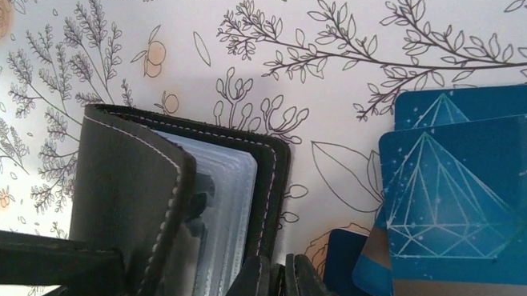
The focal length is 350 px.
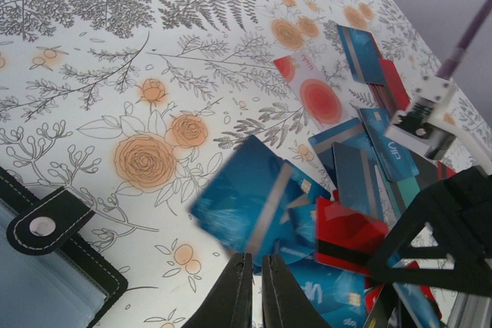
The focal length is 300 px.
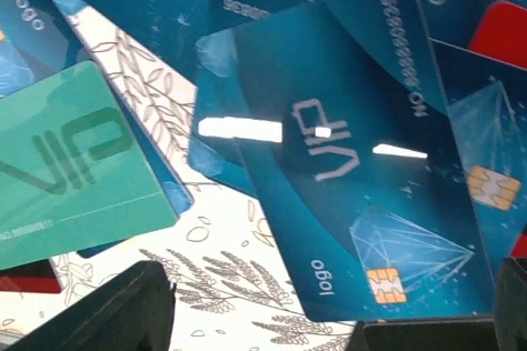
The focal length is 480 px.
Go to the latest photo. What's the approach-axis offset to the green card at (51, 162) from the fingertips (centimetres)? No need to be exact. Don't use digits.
Five centimetres.

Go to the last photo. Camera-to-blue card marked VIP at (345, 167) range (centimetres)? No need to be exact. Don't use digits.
Twelve centimetres.

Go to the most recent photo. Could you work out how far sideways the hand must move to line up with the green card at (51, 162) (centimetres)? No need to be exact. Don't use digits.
Left by nine centimetres.

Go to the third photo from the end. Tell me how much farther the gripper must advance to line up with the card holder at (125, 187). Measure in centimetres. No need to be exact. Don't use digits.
One centimetre.

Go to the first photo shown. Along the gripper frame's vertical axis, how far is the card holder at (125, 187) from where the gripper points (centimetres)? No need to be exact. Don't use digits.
Up by two centimetres.

